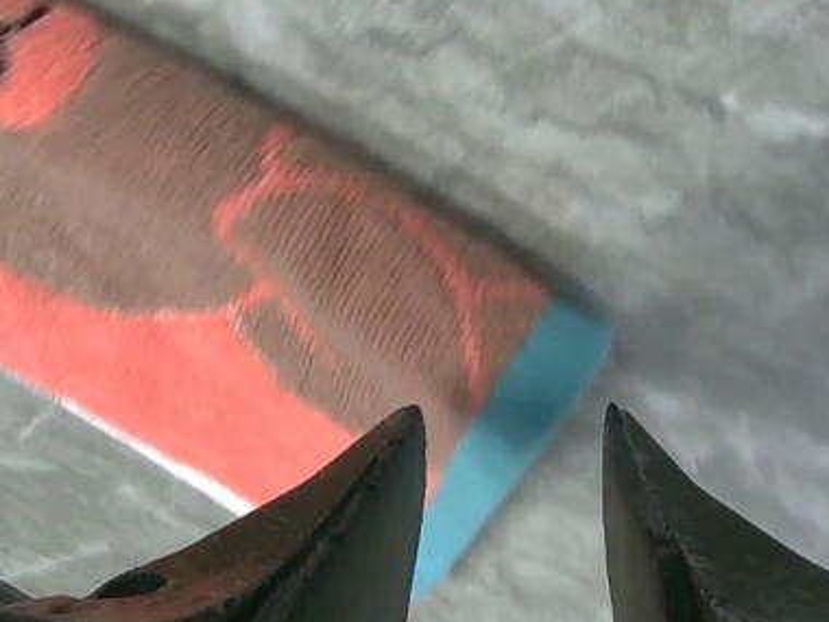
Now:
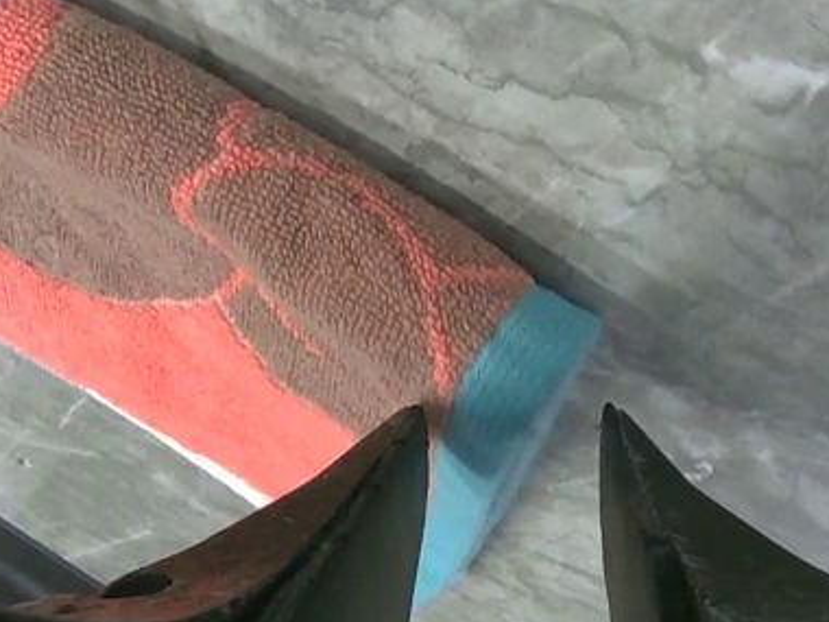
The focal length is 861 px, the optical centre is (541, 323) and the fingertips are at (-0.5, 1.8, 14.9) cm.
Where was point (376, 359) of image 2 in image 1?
[404, 370]
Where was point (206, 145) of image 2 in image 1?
[250, 169]
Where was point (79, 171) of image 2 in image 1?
[110, 190]
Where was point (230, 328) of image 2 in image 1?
[238, 339]
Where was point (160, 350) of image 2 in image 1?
[155, 360]
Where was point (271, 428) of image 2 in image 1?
[266, 436]
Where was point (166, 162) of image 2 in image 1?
[211, 185]
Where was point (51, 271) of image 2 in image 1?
[44, 283]
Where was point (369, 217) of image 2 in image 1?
[407, 239]
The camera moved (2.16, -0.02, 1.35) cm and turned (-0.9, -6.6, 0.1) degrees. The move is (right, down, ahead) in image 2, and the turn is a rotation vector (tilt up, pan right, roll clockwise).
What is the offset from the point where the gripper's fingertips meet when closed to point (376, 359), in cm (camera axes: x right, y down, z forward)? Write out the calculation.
Match in image 1: (404, 370)
Lens distortion: small
Without the rotation = (404, 370) rotated by (0.9, 6.6, -0.1) degrees = (504, 356)
Disparity in x = 504 - 376 = 128 px
Pixels from centre = 504 - 541 = -37 px
Depth = (focal length × move right - pixels from centre × move ahead) / disparity = (861 × 2.16 - (-37) × 1.35) / 128 = (1859.76 - (-49.95)) / 128 = 1909.71 / 128 = 14.9 cm
Right of the camera = (x - centre x) × depth / focal length = (376 - 541) × 14.9 / 861 = -2.9 cm
Down from the camera = (y - centre y) × depth / focal length = (359 - 323) × 14.9 / 861 = 0.6 cm
Offset = (right, down, depth) - fingertips = (-2.9, 0.6, 14.9) - (-0.5, 1.8, 14.9) = (-2.4, -1.2, 0.0) cm
Between the fingers? maybe
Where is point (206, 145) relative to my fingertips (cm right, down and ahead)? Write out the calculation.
Match in image 1: (250, 169)
Lens distortion: small
Without the rotation = (250, 169) rotated by (0.9, 6.6, -0.1) degrees = (356, 160)
Disparity in x = 356 - 206 = 150 px
Pixels from centre = 356 - 541 = -185 px
Depth = (focal length × move right - pixels from centre × move ahead) / disparity = (861 × 2.16 - (-185) × 1.35) / 150 = (1859.76 - (-249.75)) / 150 = 2109.51 / 150 = 14.1 cm
Right of the camera = (x - centre x) × depth / focal length = (206 - 541) × 14.1 / 861 = -5.5 cm
Down from the camera = (y - centre y) × depth / focal length = (145 - 323) × 14.1 / 861 = -2.9 cm
Offset = (right, down, depth) - fingertips = (-5.5, -2.9, 14.1) - (-0.5, 1.8, 14.9) = (-5.0, -4.7, -0.8) cm
Between the fingers? no
